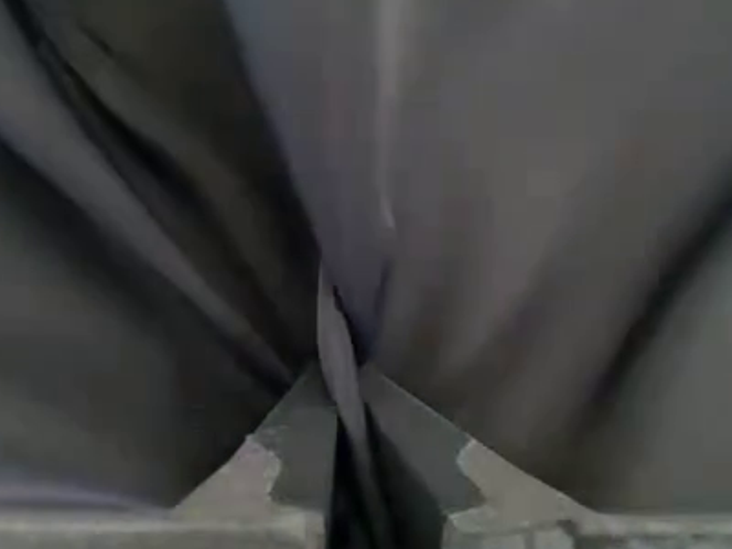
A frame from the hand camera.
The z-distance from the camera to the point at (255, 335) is 0.108m.
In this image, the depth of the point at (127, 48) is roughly 0.106m.
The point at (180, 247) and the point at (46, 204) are 0.028m apart.
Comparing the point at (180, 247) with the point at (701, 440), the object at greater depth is the point at (701, 440).
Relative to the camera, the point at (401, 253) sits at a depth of 0.111m.
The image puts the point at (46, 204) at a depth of 0.107m.
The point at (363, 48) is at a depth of 0.105m.
